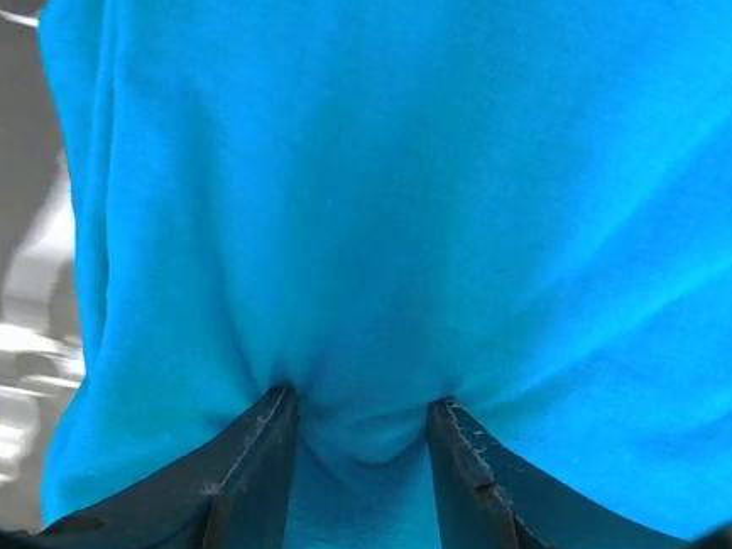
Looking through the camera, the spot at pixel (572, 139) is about 12 centimetres away.
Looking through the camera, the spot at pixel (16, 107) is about 14 centimetres away.
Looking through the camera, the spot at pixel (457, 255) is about 13 centimetres away.
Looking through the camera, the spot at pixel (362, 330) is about 13 centimetres away.
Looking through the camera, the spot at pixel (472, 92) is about 12 centimetres away.
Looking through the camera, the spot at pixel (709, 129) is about 13 centimetres away.
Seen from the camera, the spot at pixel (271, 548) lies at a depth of 12 centimetres.
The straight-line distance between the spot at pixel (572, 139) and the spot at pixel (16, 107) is 11 centimetres.
